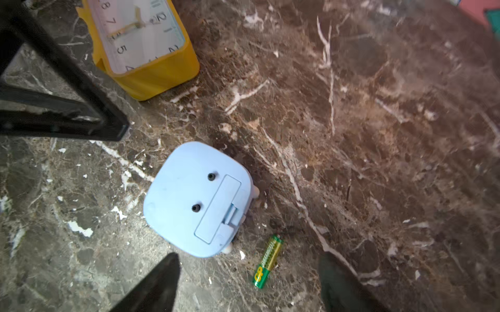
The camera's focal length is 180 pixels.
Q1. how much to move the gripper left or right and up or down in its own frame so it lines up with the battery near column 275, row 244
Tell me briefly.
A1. Move 27 millimeters to the right and 63 millimeters down.

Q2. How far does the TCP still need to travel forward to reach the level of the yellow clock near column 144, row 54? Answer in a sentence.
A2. Along the tool axis, the yellow clock near column 144, row 54 sits beyond the tool tip by 175 millimeters.

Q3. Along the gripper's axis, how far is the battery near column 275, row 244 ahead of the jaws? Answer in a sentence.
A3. The forward offset of the battery near column 275, row 244 from the gripper's fingertips along the gripper's pointing direction is 62 millimeters.

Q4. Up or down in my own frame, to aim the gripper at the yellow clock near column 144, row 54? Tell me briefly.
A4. You'd move up.

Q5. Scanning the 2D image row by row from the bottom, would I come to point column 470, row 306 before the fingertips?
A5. Yes.

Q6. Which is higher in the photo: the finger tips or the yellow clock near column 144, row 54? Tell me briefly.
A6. The yellow clock near column 144, row 54 is higher in the photo.

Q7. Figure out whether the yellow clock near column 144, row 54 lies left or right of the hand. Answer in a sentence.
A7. From the hand's current position, the yellow clock near column 144, row 54 is to the left.

